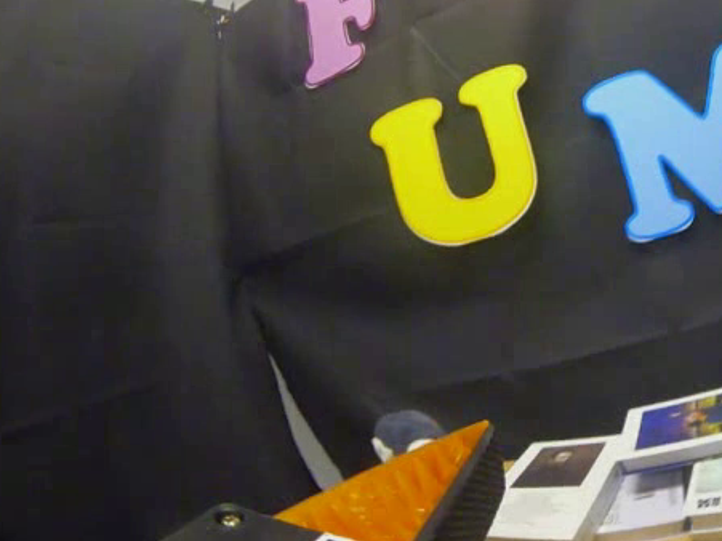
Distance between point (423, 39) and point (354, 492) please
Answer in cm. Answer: 103.1 cm
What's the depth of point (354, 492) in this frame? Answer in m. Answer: 0.117 m
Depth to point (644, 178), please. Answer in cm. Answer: 73.4 cm
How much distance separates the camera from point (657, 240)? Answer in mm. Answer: 737 mm
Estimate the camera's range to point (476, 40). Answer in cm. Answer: 89.2 cm
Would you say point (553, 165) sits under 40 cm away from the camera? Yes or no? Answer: No
